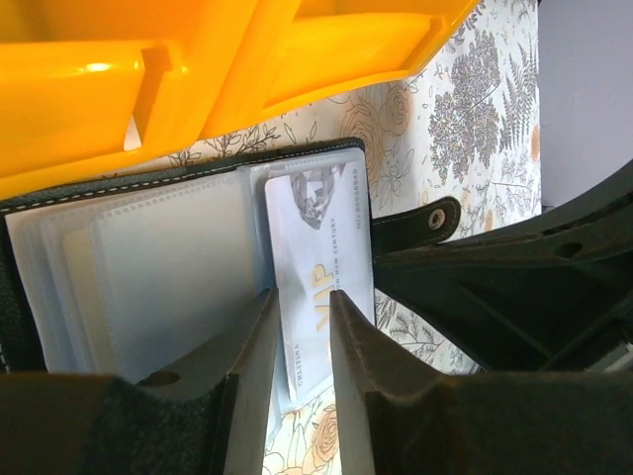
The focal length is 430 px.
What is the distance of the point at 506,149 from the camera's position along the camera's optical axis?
0.401 meters

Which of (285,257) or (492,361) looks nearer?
(285,257)

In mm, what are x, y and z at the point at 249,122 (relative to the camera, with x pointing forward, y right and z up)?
(103, -16, 28)

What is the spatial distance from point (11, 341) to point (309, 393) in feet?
0.351

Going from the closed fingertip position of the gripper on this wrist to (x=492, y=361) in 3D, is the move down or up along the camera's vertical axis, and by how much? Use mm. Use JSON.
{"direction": "down", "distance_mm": 34}

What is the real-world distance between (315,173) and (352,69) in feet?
0.132

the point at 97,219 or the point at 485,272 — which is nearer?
the point at 97,219

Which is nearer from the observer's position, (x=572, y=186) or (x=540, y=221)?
(x=540, y=221)

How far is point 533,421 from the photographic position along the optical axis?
31 mm

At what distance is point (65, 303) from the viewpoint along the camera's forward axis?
0.099 meters

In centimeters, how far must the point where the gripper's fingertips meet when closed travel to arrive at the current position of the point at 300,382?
3.8

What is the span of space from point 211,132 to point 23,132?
0.128 feet

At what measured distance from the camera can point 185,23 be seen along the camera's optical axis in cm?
7.2

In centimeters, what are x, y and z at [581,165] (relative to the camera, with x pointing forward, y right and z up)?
(55.8, 34.6, 9.4)

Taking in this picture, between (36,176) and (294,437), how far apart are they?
0.509 feet

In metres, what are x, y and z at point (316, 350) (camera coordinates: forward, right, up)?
(0.169, 0.000, -0.045)

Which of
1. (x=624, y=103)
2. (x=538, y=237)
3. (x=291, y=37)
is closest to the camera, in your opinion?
(x=291, y=37)

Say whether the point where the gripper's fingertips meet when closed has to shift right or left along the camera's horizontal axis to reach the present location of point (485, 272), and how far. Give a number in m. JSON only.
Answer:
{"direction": "right", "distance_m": 0.073}

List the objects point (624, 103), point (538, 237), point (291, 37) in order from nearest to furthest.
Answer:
point (291, 37) → point (538, 237) → point (624, 103)

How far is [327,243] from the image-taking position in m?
0.167

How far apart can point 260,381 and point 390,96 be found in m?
0.174

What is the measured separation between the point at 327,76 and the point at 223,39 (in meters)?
0.053

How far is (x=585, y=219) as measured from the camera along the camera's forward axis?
16.5 centimetres

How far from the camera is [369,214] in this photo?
19.4 cm

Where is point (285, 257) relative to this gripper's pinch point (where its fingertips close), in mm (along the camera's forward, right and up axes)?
(1, -7, 13)

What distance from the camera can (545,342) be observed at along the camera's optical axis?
0.556 feet

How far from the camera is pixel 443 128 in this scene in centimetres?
28.3
